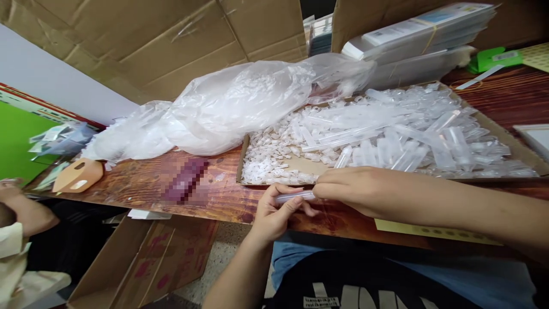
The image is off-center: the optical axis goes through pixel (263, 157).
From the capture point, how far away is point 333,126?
1.001ft

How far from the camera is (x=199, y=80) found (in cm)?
24.4

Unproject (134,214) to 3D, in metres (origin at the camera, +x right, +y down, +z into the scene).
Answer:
(-0.409, 0.241, 0.434)

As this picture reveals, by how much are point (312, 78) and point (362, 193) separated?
0.770 ft

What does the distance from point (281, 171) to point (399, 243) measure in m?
0.23

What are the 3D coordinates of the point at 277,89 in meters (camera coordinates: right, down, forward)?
(0.024, -0.147, 0.226)

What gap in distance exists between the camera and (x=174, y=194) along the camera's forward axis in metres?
0.40

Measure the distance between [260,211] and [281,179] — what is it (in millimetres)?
100

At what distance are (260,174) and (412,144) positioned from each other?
286mm

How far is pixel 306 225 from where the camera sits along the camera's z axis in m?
0.24

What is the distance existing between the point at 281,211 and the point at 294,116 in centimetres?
31.4

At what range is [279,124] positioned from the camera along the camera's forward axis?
396 millimetres

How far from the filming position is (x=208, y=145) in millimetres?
381

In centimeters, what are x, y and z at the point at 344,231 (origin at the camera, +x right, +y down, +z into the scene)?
(13.3, 16.2, 22.6)

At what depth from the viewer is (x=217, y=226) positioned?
1.01 meters

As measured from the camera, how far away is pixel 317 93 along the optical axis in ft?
1.36

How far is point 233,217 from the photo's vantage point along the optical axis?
29.9cm

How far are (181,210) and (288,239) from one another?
0.30m
